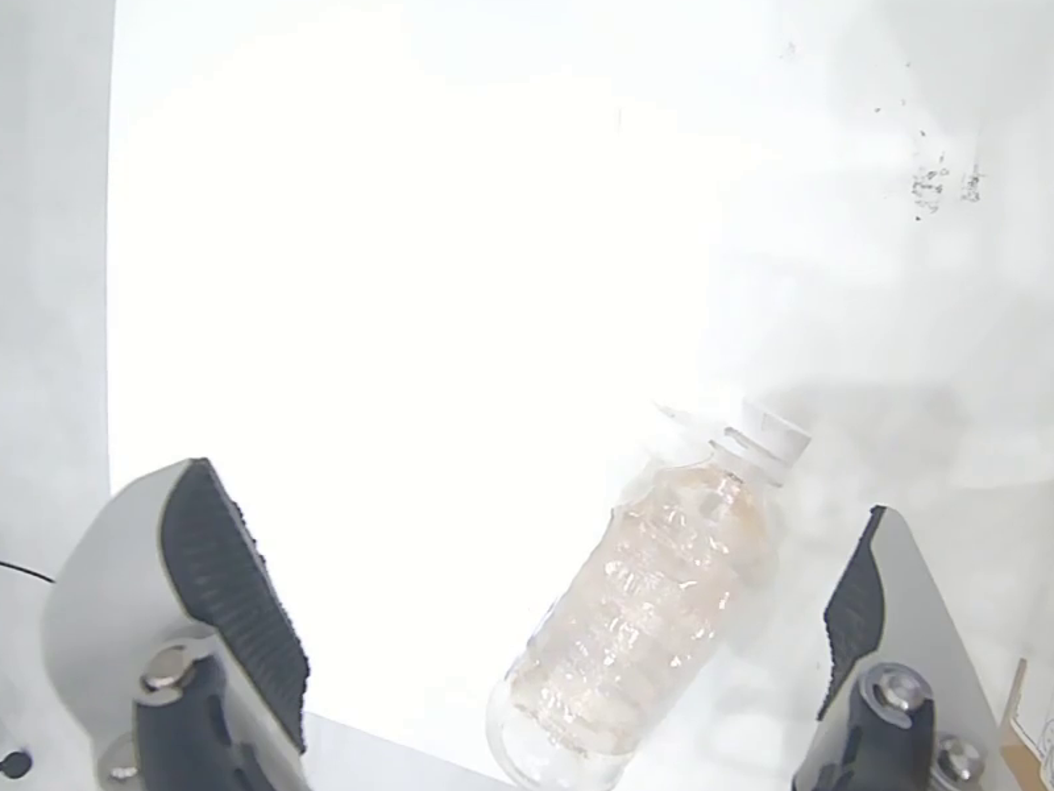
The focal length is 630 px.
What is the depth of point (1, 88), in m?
1.12
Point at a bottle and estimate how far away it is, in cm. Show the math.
Location: (604, 642)
Edge pixels: (517, 782), (781, 419)
Size in the image = √((781 − 517)² + (782 − 419)²) = 449 px
True size ≈ 21.4 cm
Depth = focal length × true size / size in the image = 630 × 21.4 / 449 = 30.0 cm
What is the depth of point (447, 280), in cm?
29.1
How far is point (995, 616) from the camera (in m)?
0.25
